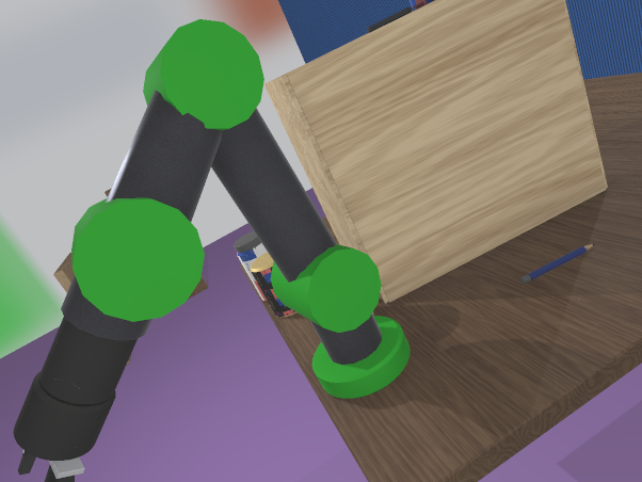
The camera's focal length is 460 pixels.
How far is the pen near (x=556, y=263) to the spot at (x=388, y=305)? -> 24.9 cm
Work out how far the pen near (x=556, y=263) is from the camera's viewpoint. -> 63.9 cm
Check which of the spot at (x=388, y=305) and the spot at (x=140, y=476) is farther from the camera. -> The spot at (x=140, y=476)
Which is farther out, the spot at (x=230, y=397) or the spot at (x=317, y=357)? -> The spot at (x=230, y=397)
